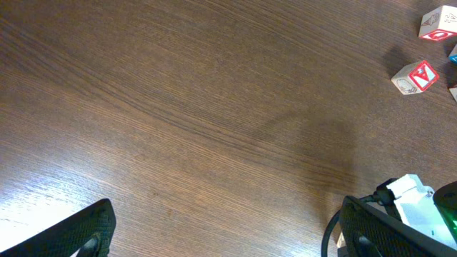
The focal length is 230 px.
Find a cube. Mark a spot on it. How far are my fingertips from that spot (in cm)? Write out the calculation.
Where the fingertips would meet: pixel (226, 211), depth ≈ 9.5 cm
Cube: pixel (416, 77), depth ≈ 29.1 cm
Ahead = object depth - fingertip depth = 29.1 - 9.5 = 19.6 cm
Right of the fingertips ≈ 23.9 cm
Down from the fingertips ≈ -9.9 cm
Distance = sqrt(ahead^2 + right^2 + down^2) = sqrt(19.6^2 + 23.9^2 + (-9.9)^2) = 32.5 cm
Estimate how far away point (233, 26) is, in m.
0.314
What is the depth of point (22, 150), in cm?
30.9
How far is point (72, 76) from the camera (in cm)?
30.9
